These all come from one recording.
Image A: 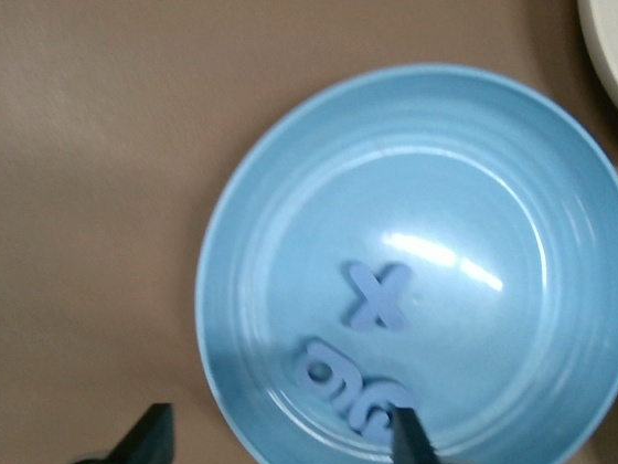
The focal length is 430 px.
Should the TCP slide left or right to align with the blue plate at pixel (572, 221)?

My answer: right.

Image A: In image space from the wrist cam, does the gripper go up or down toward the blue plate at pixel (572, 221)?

Up, toward the blue plate at pixel (572, 221).

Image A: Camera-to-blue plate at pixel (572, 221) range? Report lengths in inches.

7.7 inches or so.

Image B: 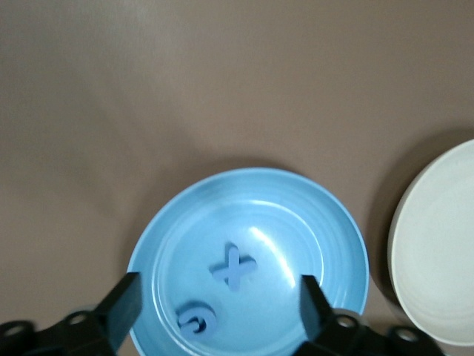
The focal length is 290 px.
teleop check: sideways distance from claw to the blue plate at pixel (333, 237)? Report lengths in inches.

Just about 3.6 inches to the right.

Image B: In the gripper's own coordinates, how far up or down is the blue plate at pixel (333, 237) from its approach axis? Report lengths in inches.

0.3 inches up relative to the gripper axis.

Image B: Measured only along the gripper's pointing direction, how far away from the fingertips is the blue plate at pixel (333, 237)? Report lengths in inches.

The blue plate at pixel (333, 237): 3.2 inches.

